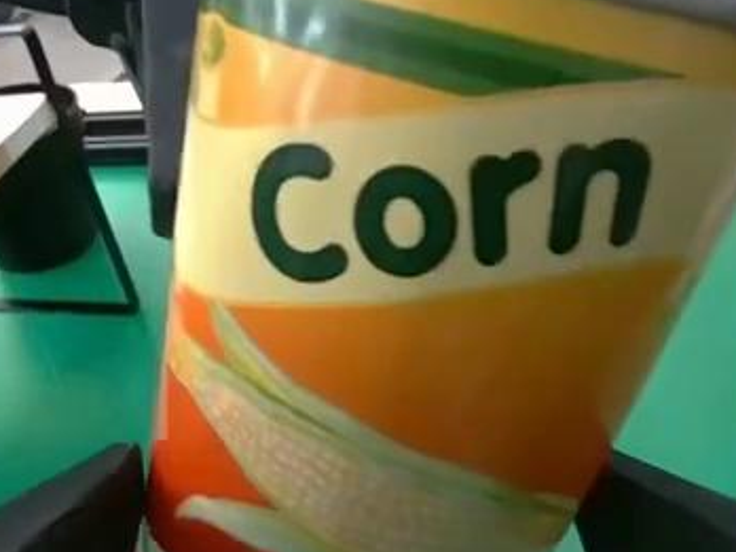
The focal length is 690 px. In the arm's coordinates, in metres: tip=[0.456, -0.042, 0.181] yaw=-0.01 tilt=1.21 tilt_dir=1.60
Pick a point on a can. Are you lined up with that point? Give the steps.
Can: pixel (419, 347)
Spot straight below the gripper: (361, 472)
Error right in the picture ≈ 0.006 m
Error up in the picture ≈ -0.017 m (as if seen from straight overhead; perspective puts the point's pixel above the landing spot)
Picture right, in the arm's axes = (cos(yaw), sin(yaw)) = (cos(-0.01), sin(-0.01)) = (1.000, -0.010)
Picture up, in the arm's axes = (-sin(yaw), cos(yaw)) = (0.010, 1.000)
Move = error right × picture right + error up × picture up = 0.006 × (1.000, -0.010) + (-0.017) × (0.010, 1.000) = (0.006, -0.017) m
Target = tip + move = (0.456, -0.042) + (0.006, -0.017) = (0.462, -0.059) m
Distance to move = √(0.006² + (-0.017)²) = 0.018 m
Lined up (within 0.02 m)? 0.018 < 0.02, so yes
